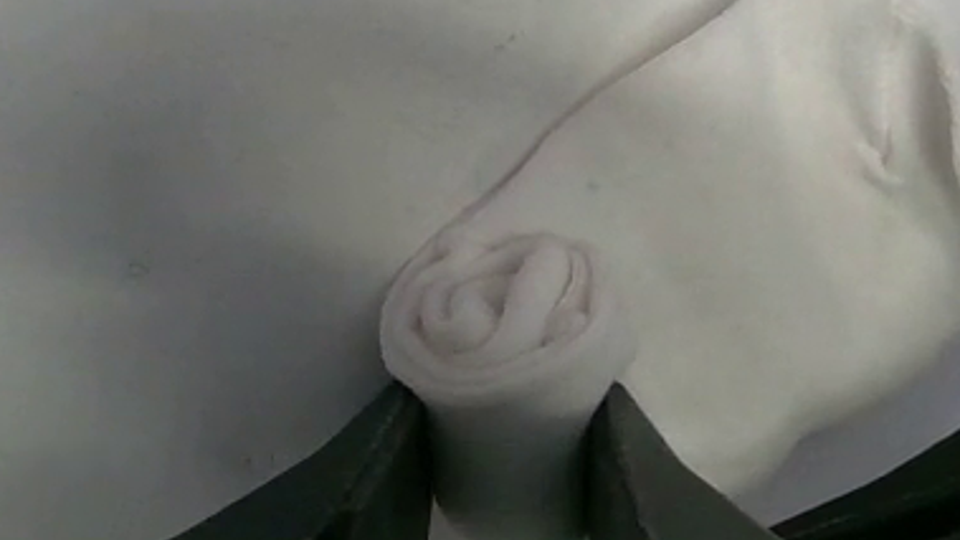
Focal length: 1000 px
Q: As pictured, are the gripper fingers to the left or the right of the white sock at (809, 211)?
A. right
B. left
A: B. left
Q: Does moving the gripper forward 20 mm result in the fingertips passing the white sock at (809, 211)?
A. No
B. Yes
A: A. No
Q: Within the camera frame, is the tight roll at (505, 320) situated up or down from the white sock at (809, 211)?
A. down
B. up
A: A. down
